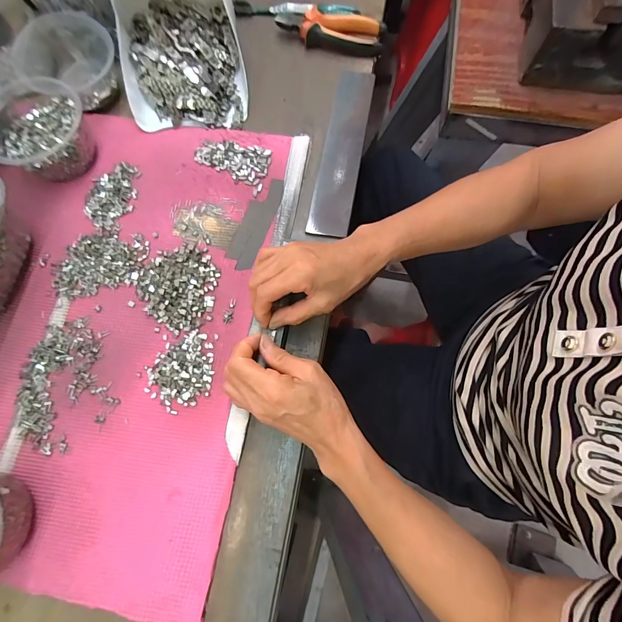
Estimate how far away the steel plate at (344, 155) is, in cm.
43.2
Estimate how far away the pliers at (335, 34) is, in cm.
47.4
